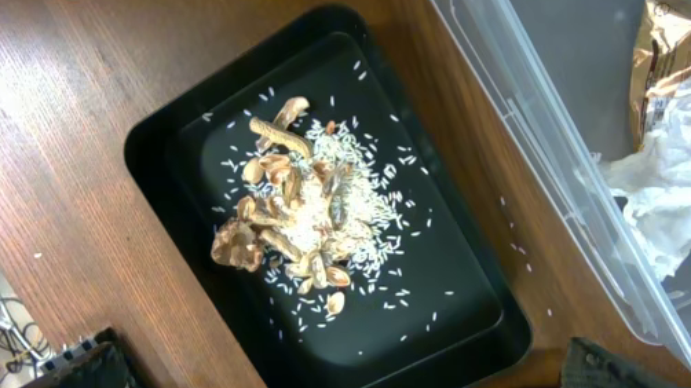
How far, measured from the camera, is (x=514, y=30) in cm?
20.8

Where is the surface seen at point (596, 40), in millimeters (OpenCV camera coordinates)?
(168, -103, 299)

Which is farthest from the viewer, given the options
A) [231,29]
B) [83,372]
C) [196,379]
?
[196,379]

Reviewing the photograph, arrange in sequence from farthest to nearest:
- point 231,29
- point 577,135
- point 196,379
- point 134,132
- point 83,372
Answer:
1. point 196,379
2. point 231,29
3. point 134,132
4. point 577,135
5. point 83,372

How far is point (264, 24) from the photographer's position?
32.3 cm

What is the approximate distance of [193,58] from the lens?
1.089 ft

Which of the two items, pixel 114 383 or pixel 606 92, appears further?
pixel 606 92

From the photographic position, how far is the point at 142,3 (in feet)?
1.081

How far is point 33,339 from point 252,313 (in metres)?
1.271

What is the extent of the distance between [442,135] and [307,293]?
159 millimetres

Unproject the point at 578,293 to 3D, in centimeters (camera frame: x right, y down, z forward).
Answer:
(17.4, 7.5, 33.0)

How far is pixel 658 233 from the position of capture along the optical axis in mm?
267

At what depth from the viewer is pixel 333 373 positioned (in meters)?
0.361

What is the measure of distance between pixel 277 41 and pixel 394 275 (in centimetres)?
18.7

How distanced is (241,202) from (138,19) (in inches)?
6.08

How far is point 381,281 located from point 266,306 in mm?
95

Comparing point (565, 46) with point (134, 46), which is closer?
point (565, 46)

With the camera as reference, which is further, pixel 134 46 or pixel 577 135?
pixel 134 46

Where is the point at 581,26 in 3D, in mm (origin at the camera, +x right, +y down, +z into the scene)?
(158, -112, 299)

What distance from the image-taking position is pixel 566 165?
0.876 ft

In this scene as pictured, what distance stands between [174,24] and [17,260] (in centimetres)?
24.1

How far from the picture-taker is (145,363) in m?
0.378

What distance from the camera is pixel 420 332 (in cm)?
34.7
